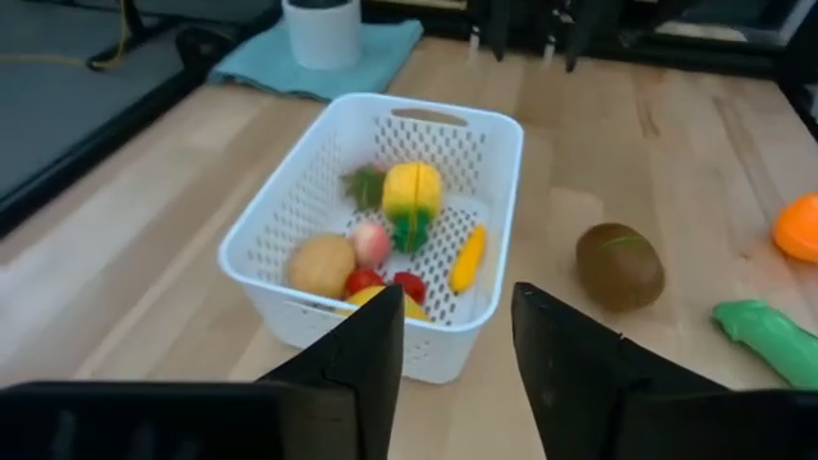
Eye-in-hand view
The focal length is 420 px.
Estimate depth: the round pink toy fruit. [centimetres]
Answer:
29.5 cm
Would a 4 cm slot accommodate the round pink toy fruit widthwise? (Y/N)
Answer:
Y
